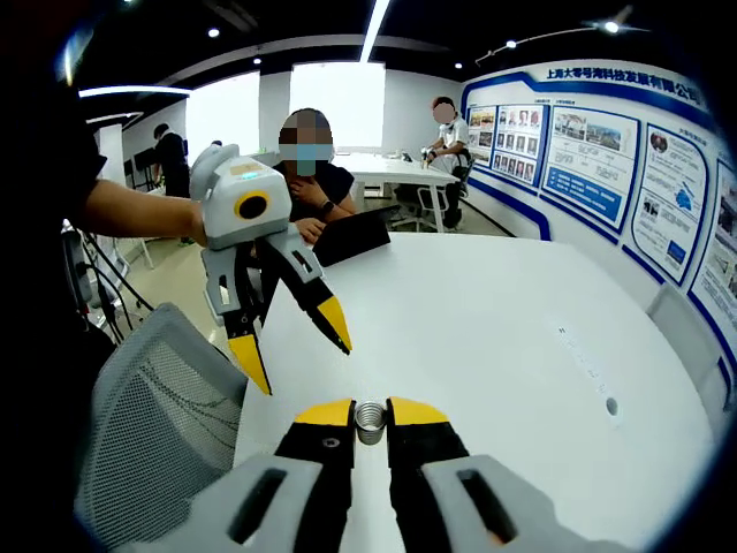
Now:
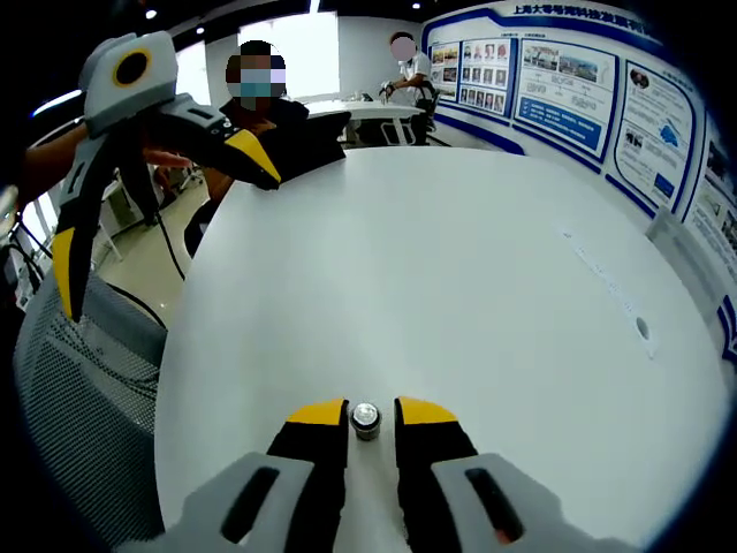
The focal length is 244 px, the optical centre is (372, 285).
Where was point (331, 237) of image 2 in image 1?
[378, 324]
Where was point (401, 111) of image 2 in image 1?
[438, 178]
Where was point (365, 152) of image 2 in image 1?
[406, 237]
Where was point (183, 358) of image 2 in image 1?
[264, 397]
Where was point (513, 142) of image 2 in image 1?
[539, 212]
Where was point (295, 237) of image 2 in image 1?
[351, 319]
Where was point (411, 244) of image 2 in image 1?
[436, 337]
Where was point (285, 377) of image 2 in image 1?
hidden
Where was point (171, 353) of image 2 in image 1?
[251, 391]
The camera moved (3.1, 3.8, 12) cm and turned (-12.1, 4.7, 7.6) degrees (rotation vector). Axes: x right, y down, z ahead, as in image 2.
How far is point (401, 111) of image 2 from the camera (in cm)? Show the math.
In image 1: (438, 178)
Lens distortion: too large to triangulate
Estimated depth ≈ 160.7 cm
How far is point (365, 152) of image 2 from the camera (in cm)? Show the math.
In image 1: (406, 237)
Lens distortion: too large to triangulate
Estimated depth ≈ 56.6 cm
